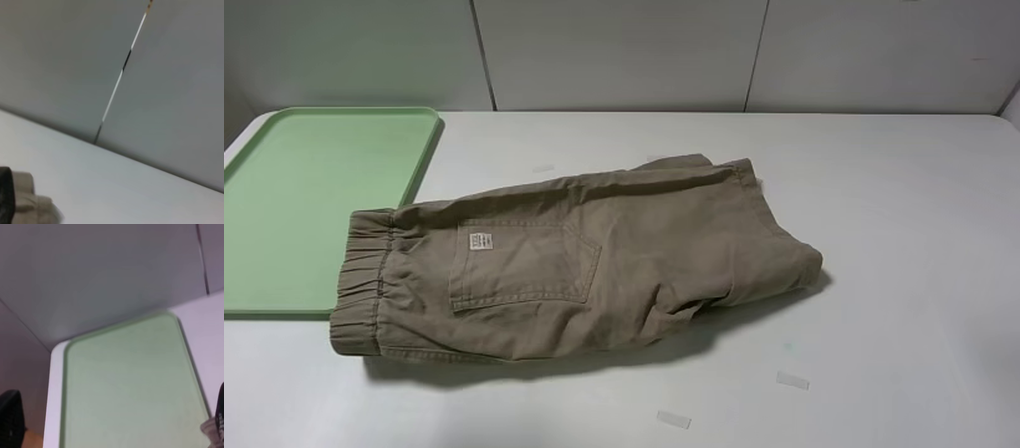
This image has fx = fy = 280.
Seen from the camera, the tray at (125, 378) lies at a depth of 54.6 centimetres.
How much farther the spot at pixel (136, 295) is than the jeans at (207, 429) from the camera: 20.4 centimetres.
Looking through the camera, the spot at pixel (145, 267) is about 52.5 centimetres away.
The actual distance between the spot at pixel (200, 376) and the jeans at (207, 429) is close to 13.3 centimetres.
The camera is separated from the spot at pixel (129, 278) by 54.2 centimetres.
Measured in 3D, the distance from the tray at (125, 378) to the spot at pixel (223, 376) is 17.3 centimetres.
